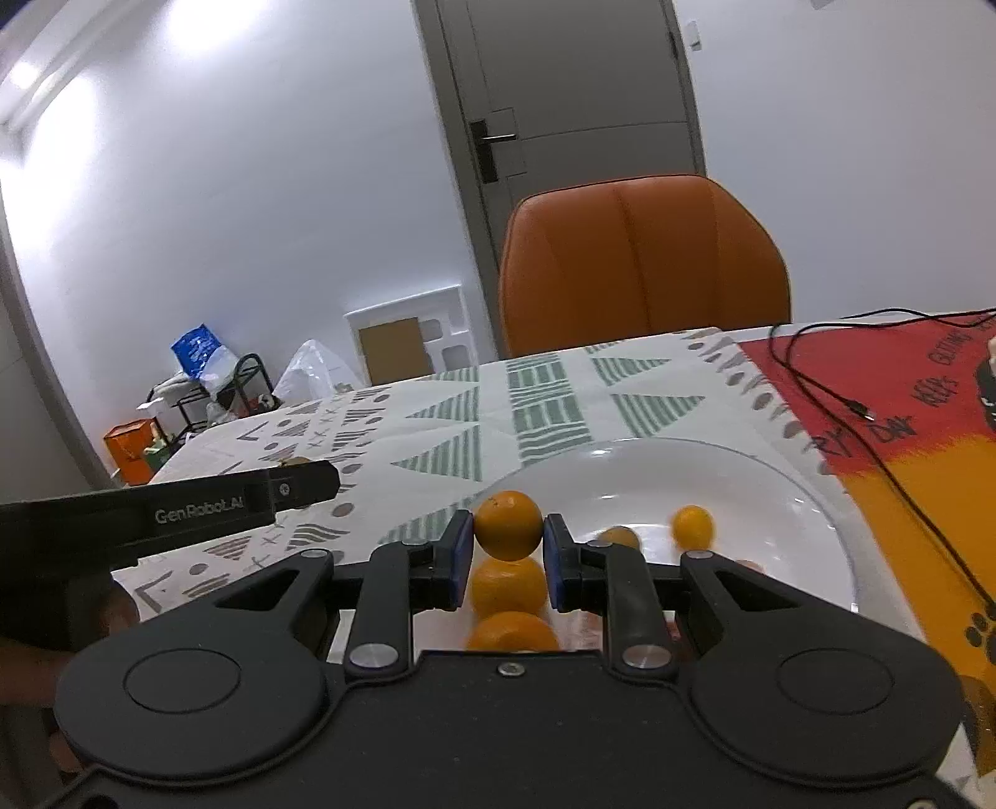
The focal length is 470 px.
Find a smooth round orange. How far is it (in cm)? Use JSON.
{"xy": [506, 521], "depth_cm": 12.9}
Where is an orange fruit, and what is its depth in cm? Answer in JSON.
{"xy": [693, 529], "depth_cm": 22.1}
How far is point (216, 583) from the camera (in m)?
0.269
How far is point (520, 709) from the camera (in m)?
0.047
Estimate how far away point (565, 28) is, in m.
1.174
